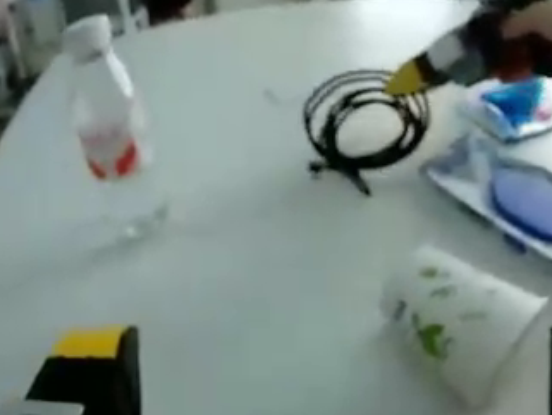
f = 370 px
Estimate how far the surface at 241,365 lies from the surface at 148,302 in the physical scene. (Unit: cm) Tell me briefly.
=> Going straight from the surface at 148,302 to the surface at 241,365 covers 8.4 cm.
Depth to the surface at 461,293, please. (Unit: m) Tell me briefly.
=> Seen from the camera, the surface at 461,293 lies at a depth of 0.163 m.
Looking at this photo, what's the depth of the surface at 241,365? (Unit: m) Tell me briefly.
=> The surface at 241,365 has a depth from the camera of 0.208 m.
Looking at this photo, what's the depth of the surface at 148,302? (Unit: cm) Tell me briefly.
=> The surface at 148,302 lies at roughly 24.6 cm from the camera.
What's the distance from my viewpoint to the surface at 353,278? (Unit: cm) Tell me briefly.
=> The depth of the surface at 353,278 is 24.8 cm.
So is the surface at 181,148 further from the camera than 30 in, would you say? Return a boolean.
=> false
